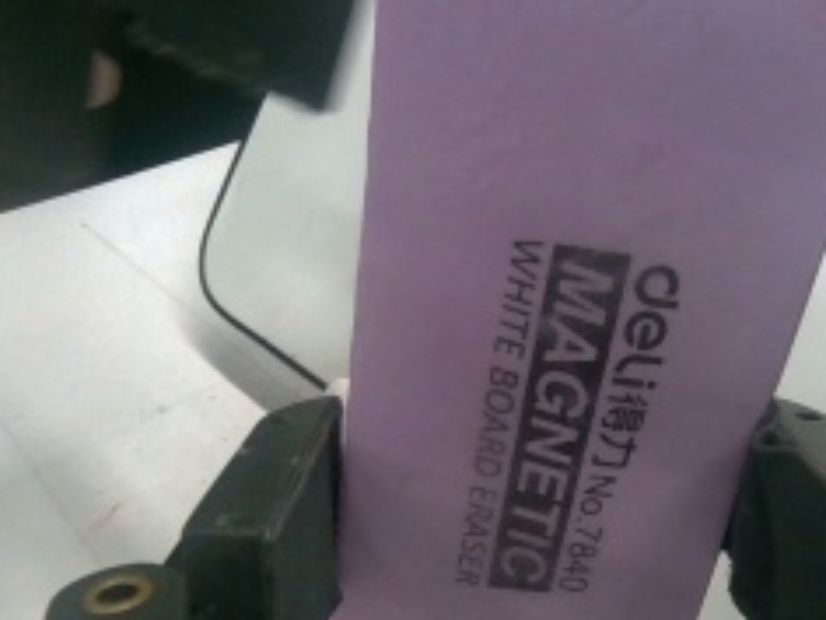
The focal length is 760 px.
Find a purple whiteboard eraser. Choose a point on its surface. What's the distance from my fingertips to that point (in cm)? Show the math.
Where the fingertips would meet: at (527, 453), depth ≈ 11.2 cm
Purple whiteboard eraser: at (621, 127), depth ≈ 7.3 cm
Forward = object depth - fingertip depth = 7.3 - 11.2 = -3.9 cm
Right of the fingertips ≈ 0.6 cm
Down from the fingertips ≈ -3.4 cm
Distance = sqrt(forward^2 + right^2 + down^2) = sqrt((-3.9)^2 + 0.6^2 + (-3.4)^2) = 5.2 cm
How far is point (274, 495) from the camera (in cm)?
7.4
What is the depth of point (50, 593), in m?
0.232
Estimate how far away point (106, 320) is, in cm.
35.6
